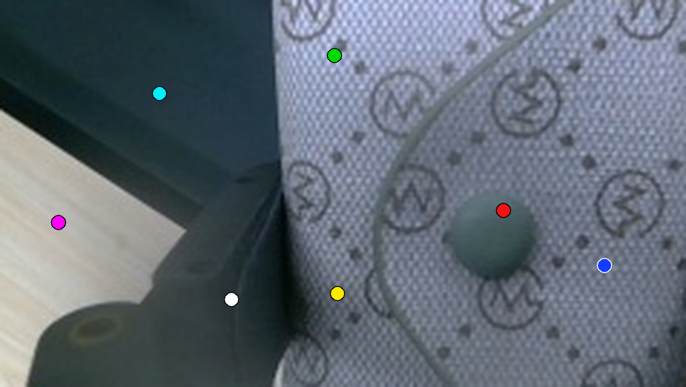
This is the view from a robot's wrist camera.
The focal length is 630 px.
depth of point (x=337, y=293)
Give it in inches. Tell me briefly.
The depth is 3.3 inches.
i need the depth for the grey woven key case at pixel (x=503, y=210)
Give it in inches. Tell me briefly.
Roughly 2.9 inches.
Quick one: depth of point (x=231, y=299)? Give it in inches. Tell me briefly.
I'd estimate 2.8 inches.
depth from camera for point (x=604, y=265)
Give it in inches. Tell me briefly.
The camera is 2.9 inches from point (x=604, y=265).
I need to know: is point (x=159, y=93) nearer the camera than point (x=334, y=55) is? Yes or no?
no
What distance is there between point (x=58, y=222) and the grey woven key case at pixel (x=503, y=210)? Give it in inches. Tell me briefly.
approx 10.1 inches
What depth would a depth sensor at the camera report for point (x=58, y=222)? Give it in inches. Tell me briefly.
It's roughly 11.4 inches from the lens.
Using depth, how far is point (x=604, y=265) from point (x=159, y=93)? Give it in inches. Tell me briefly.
Approximately 9.0 inches.
